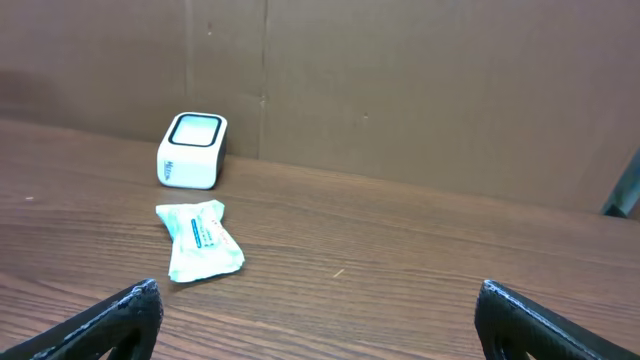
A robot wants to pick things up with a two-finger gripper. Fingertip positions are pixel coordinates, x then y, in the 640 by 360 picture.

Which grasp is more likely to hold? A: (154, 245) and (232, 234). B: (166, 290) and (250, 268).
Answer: A

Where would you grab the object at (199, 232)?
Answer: [[162, 252], [231, 228]]

